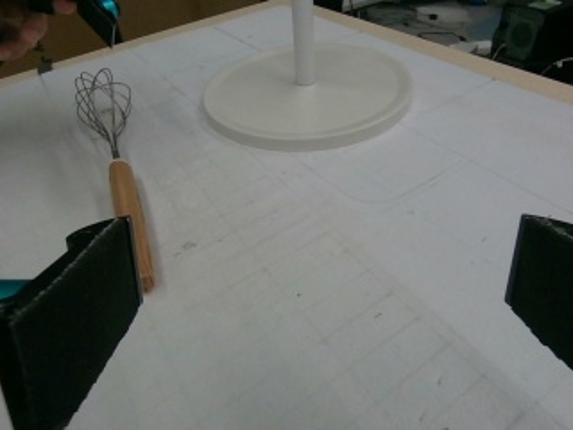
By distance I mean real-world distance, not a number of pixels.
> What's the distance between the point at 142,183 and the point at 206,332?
155 millimeters
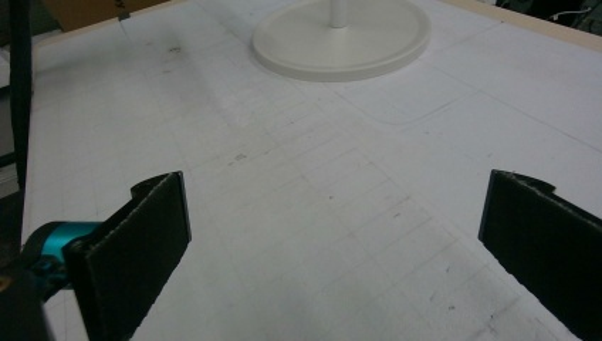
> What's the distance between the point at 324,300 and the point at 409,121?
161 millimeters
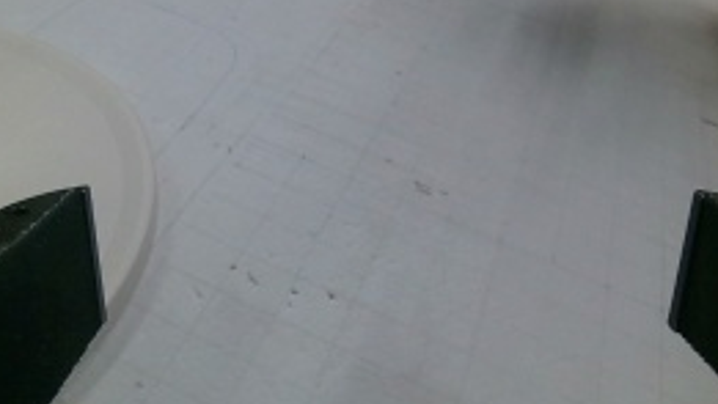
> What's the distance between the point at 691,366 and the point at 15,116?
293 millimeters
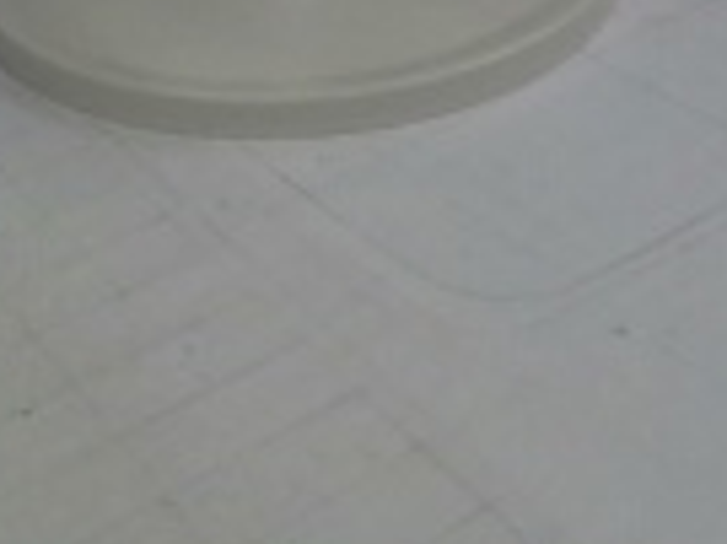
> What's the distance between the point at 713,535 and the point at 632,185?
107 millimeters
